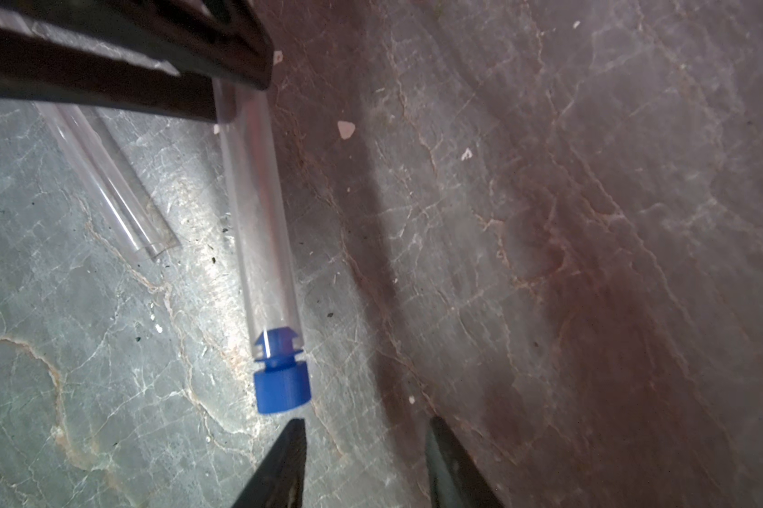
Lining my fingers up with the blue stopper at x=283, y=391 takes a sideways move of 2.2cm left.
